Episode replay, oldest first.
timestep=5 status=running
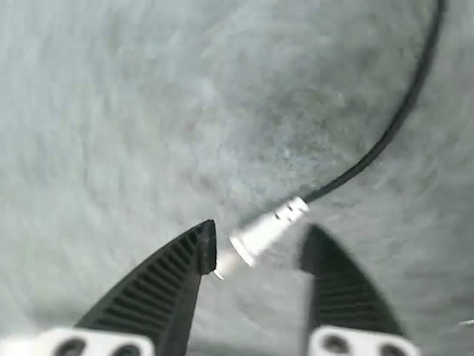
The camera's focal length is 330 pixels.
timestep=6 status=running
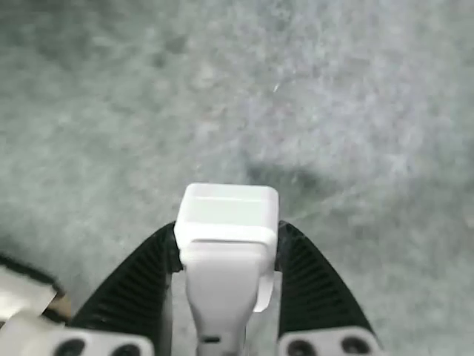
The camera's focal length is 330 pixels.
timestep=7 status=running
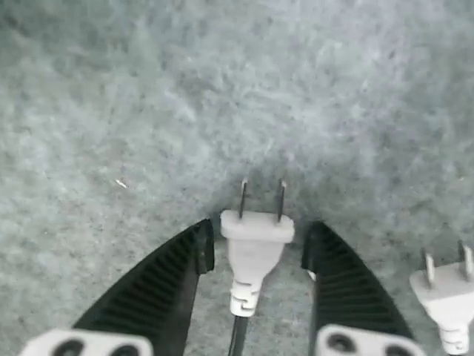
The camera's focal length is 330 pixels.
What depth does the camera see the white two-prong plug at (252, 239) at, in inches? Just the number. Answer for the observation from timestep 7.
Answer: 4.4
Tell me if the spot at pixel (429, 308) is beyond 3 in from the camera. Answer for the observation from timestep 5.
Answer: Yes.
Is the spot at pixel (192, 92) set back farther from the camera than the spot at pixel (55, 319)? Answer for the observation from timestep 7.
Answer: No.
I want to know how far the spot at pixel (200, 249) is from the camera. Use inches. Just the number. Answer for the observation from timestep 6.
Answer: 4.4
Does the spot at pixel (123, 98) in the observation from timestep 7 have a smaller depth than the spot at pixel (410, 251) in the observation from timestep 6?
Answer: Yes.
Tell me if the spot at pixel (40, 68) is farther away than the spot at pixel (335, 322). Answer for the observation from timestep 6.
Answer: Yes.
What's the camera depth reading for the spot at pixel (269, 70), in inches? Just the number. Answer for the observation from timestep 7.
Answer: 3.9
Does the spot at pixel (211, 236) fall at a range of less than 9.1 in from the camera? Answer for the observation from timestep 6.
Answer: Yes.
